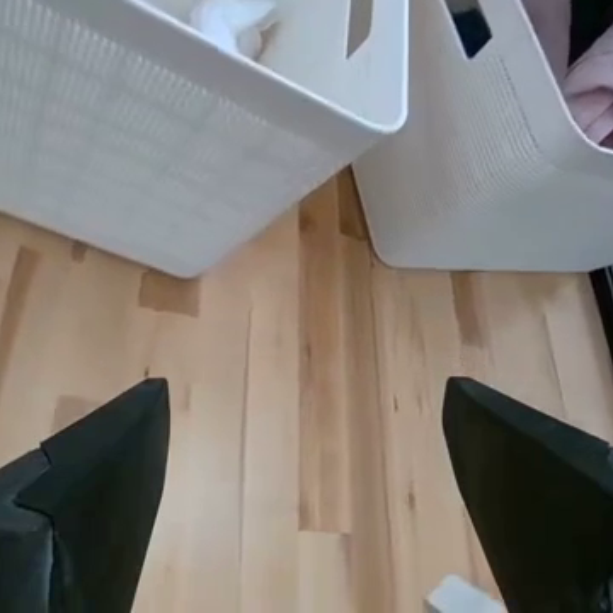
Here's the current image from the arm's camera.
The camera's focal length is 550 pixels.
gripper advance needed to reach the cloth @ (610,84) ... 34.0 cm.
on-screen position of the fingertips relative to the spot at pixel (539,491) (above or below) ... Above.
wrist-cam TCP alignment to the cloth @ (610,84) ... Right 25.4 cm, up 6.9 cm.
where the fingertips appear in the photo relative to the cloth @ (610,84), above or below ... Below.
